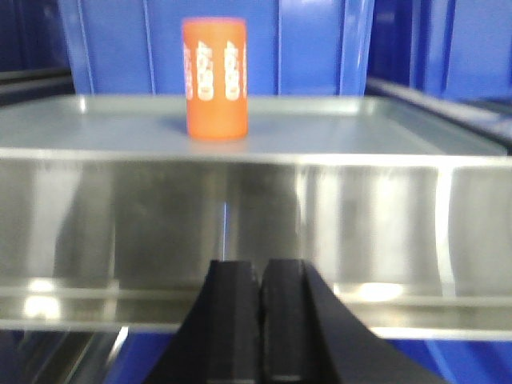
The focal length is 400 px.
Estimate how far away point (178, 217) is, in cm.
19.8
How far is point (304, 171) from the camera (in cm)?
21.0
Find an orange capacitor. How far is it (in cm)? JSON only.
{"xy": [214, 40], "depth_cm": 26.5}
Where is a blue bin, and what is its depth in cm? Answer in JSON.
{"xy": [306, 46], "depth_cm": 42.2}
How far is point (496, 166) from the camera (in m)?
0.19
